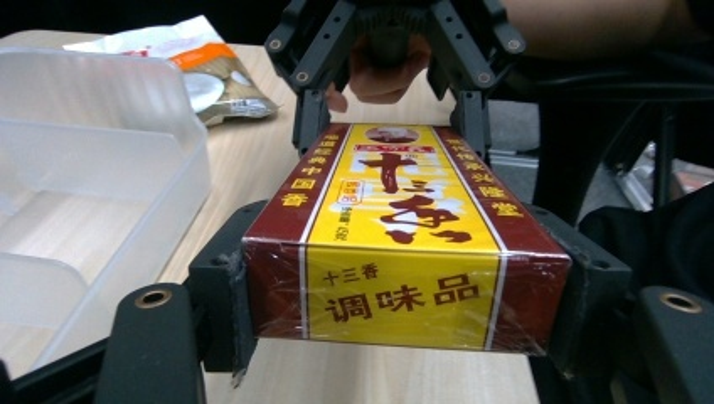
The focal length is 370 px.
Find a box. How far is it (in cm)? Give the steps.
Location: (399, 255)
Endpoints: (252, 227), (555, 243)
Apparent size = √((555 - 252)² + (243 - 227)²) = 303 px
True size ≈ 6.0 cm
Distance from the camera = focal length · true size / apparent size = 370 · 6.0 / 303 = 7.3 cm
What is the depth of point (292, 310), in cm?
7.4
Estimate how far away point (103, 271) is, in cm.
16.4
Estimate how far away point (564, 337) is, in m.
0.071
